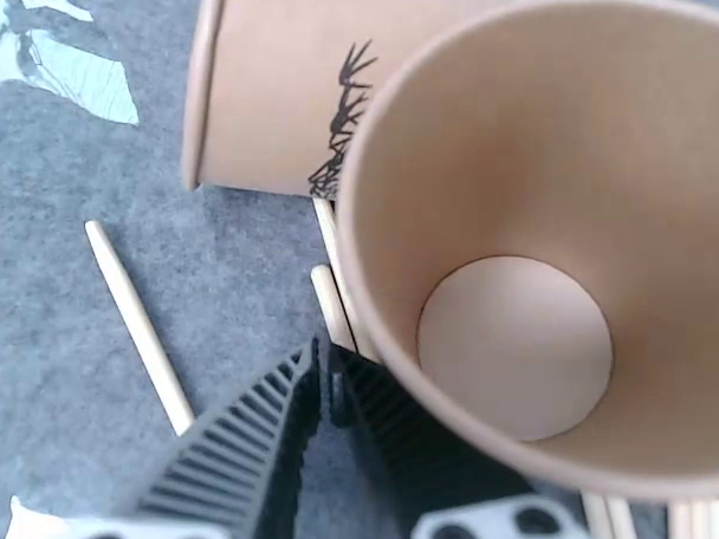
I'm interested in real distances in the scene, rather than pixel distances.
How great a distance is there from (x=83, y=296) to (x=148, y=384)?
0.099 feet

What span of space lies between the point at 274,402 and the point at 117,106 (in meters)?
0.109

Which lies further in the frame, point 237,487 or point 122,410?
point 122,410

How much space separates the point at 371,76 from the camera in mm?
109

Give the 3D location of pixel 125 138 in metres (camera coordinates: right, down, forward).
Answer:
(-0.069, -0.039, 0.159)

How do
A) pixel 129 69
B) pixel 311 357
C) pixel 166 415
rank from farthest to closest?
pixel 129 69 → pixel 166 415 → pixel 311 357

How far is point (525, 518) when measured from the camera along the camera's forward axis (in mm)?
72

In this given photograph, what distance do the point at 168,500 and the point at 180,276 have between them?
82mm

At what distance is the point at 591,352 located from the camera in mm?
138

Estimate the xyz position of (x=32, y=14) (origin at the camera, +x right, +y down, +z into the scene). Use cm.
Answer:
(-10.0, -7.8, 16.4)

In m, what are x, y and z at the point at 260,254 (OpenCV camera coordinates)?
(-0.029, -0.004, 0.156)

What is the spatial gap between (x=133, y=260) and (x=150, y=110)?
4.7cm

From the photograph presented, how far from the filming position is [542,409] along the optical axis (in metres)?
0.136

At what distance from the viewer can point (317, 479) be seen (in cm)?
14.3

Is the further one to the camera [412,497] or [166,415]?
[166,415]

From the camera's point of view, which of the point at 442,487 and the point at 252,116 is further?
the point at 252,116

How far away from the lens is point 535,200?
0.419ft

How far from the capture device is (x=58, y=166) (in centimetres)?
15.4

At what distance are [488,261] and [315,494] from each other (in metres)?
0.078

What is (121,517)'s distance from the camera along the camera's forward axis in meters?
0.075

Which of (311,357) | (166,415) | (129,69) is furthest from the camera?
(129,69)

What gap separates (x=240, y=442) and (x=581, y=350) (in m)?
0.092

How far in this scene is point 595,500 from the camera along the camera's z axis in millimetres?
146
